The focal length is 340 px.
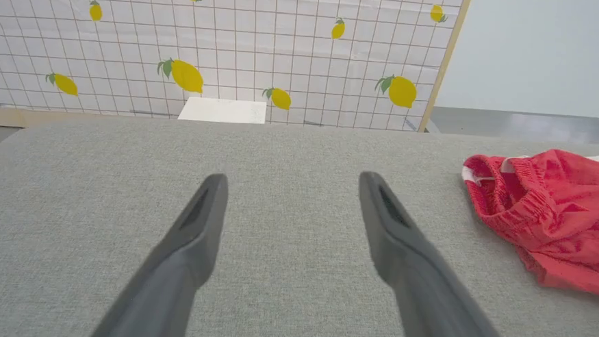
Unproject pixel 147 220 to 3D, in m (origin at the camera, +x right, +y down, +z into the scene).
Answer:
(-0.128, 0.044, 0.275)

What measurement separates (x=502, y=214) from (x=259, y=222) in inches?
7.82

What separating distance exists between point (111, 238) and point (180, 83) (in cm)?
71.9

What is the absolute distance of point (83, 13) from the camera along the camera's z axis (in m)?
0.765

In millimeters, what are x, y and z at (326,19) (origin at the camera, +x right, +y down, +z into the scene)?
(65, -366, 807)

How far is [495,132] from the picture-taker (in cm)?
124.0

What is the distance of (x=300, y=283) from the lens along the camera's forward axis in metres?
0.243

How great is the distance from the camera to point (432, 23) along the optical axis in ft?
2.700

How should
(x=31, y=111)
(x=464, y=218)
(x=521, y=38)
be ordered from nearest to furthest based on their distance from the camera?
(x=464, y=218) → (x=31, y=111) → (x=521, y=38)

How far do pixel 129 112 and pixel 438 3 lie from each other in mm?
871

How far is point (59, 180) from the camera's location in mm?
310

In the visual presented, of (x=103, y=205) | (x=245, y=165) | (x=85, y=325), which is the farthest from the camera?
(x=245, y=165)

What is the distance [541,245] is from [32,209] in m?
0.428

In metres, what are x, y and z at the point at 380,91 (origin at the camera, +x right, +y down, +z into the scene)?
(0.223, -0.216, 0.930)

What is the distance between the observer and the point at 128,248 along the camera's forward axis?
0.826 feet

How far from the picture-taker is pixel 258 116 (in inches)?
34.34

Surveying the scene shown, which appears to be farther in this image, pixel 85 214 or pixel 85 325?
pixel 85 214

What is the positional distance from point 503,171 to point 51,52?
3.380 ft

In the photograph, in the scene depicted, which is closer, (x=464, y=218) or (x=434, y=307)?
(x=434, y=307)

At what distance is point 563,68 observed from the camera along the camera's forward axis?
1.105 meters

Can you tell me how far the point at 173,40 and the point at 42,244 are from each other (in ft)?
2.288

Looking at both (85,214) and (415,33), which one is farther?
(415,33)

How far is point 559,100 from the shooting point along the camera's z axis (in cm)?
117.9
